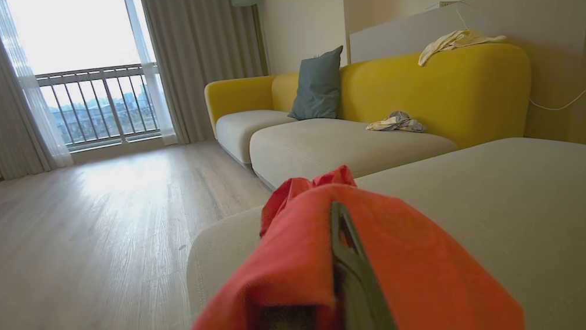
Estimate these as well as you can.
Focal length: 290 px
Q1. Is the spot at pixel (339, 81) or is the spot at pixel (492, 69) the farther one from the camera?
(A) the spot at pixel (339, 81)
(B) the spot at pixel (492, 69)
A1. A

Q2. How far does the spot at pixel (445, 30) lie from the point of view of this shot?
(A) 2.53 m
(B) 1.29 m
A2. B

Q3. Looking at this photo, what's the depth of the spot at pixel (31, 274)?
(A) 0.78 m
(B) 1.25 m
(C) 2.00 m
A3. B

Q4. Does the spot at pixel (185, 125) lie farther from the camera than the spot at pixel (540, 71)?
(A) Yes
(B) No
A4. A

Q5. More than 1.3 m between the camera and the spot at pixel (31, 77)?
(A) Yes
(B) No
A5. A

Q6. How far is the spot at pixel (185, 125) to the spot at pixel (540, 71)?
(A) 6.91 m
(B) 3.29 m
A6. B

